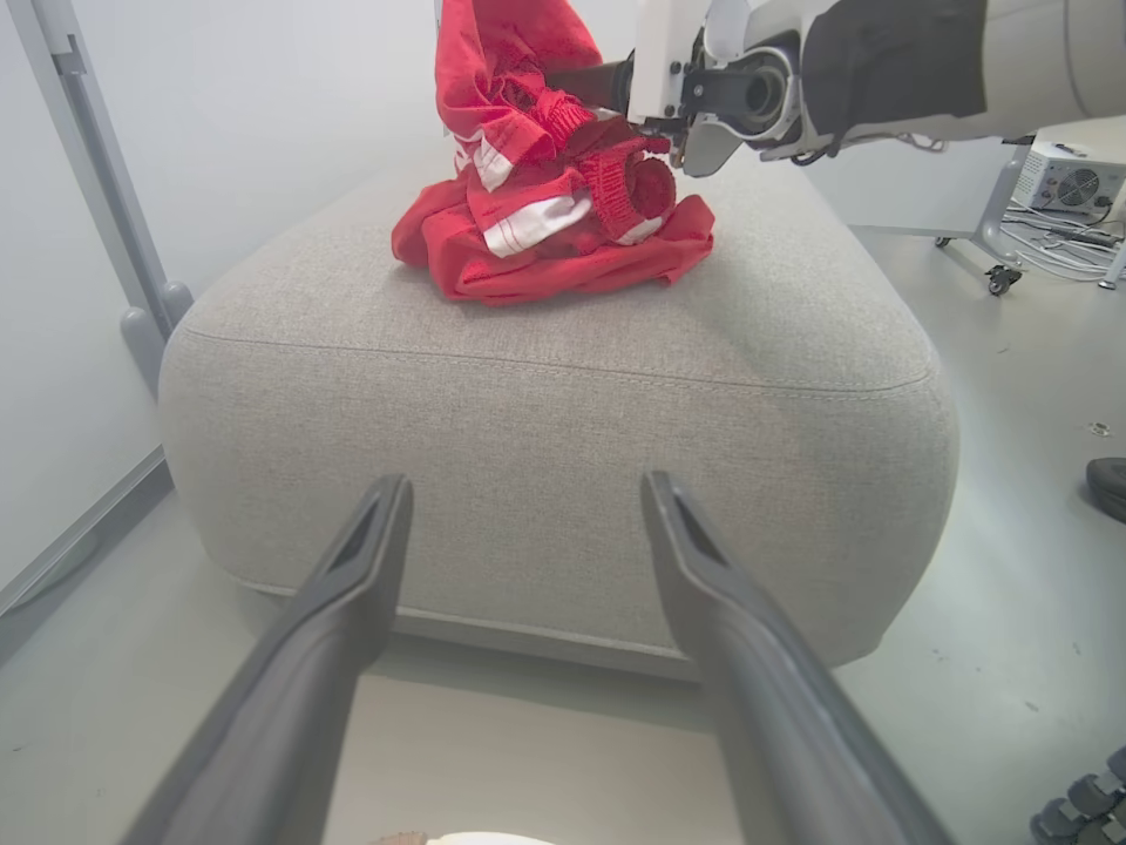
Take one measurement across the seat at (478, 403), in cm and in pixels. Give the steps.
Real span: about 52.3 cm
Edges: (159, 391), (957, 422)
Apparent span = sqrt((957 - 159)^2 + (422 - 391)^2) = 799 px
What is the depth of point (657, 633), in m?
0.413
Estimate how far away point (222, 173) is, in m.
0.754
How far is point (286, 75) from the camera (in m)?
0.845
